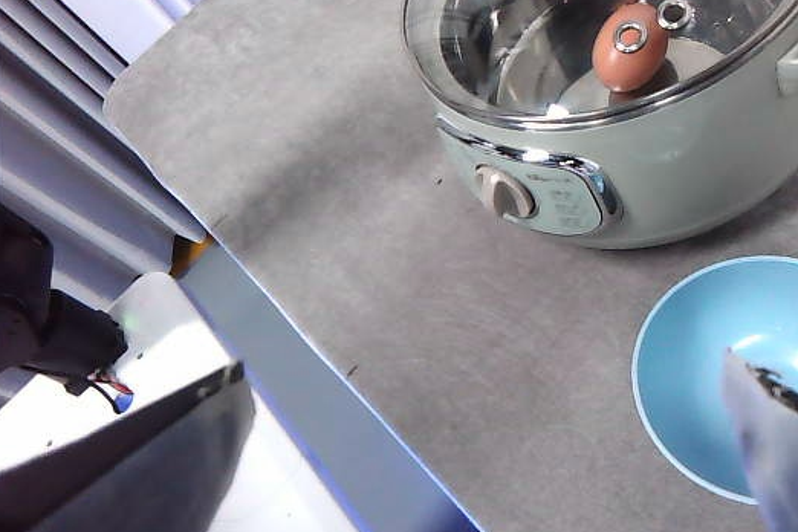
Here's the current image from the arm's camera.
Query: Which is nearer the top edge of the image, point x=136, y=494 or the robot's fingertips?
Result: the robot's fingertips
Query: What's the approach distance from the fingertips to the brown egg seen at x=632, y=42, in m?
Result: 0.30
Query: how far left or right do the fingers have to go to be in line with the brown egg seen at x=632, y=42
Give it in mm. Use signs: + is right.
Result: +82
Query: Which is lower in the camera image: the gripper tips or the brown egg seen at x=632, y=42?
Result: the gripper tips
